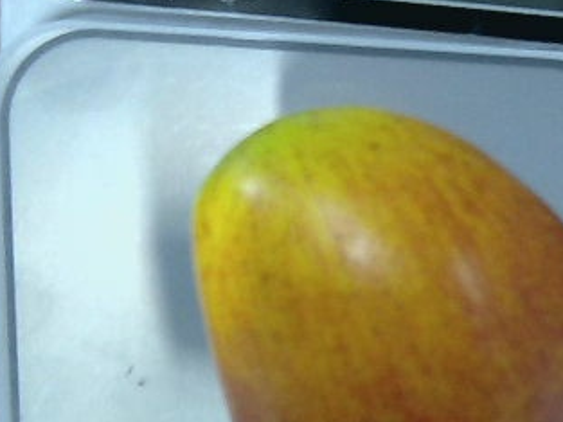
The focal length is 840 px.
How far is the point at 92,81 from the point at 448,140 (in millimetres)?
90

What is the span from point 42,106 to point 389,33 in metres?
0.076

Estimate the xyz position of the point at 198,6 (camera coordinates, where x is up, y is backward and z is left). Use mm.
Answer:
(46, -192, 18)

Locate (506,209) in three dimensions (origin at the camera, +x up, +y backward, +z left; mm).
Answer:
(0, -119, -32)

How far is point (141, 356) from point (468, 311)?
108mm

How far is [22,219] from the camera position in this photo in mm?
193

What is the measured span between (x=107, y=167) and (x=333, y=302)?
9.2 centimetres

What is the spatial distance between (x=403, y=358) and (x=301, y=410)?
16 mm

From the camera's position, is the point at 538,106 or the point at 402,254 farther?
the point at 538,106

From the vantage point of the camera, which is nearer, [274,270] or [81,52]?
[274,270]

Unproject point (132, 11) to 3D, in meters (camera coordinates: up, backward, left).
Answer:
(0.044, -0.194, 0.033)

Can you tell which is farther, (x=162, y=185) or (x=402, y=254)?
(x=162, y=185)

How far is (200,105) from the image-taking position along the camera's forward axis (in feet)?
0.609

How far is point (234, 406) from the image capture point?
0.124m

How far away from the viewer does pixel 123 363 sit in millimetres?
200

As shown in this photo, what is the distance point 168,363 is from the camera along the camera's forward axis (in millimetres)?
199

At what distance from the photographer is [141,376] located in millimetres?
200

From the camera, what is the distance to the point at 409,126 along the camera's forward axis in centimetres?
12.8

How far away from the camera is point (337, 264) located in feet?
0.372

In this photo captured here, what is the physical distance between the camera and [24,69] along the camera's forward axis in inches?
7.35

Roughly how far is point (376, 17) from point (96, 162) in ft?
0.230
